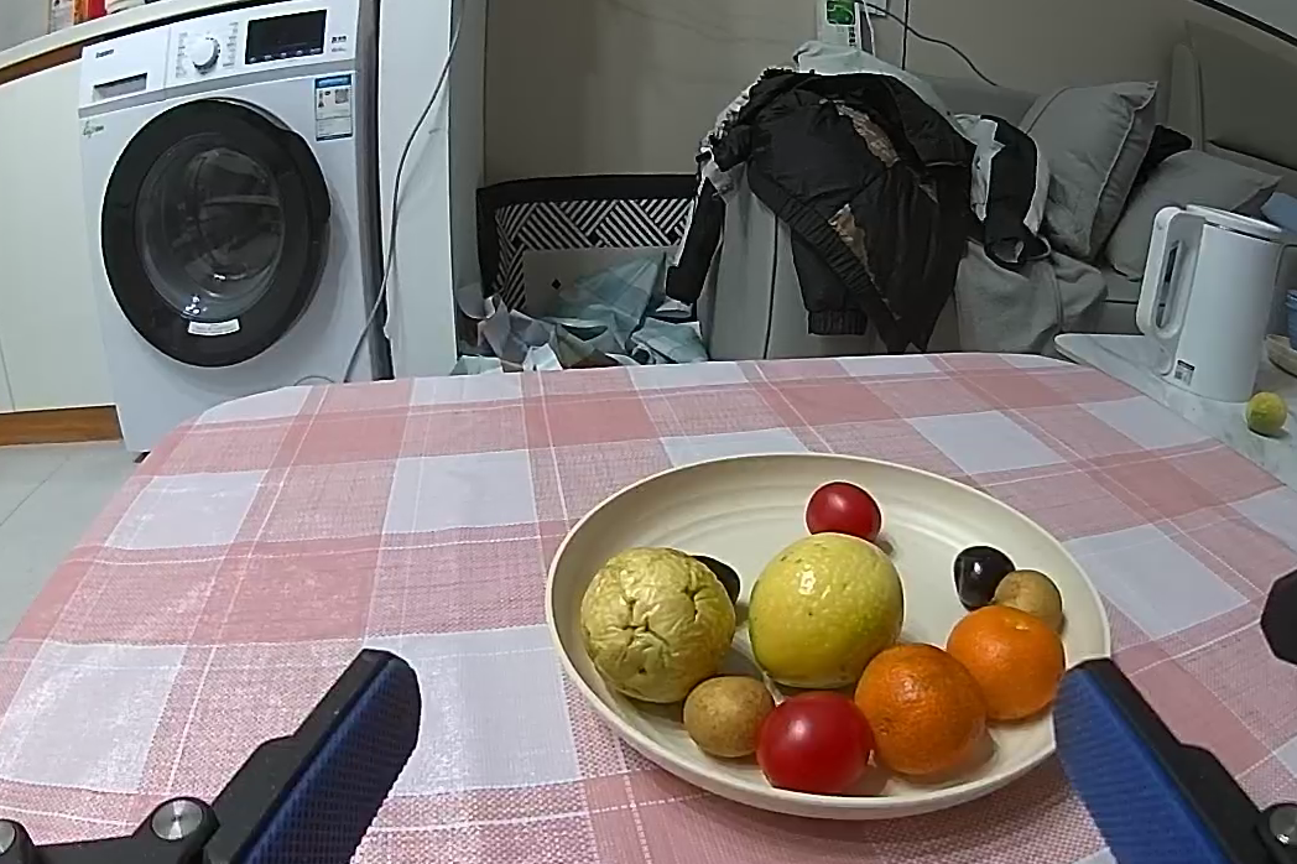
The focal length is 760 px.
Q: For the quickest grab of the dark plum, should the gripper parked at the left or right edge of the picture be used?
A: Right.
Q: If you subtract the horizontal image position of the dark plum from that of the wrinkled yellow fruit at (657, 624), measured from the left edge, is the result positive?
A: No.
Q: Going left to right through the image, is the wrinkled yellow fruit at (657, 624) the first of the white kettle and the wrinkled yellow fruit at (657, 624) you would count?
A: Yes.
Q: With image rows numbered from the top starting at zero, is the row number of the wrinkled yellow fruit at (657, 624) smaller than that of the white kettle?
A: No.
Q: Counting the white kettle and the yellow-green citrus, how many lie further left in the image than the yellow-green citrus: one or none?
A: None.
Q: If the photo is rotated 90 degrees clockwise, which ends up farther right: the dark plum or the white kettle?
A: The white kettle.
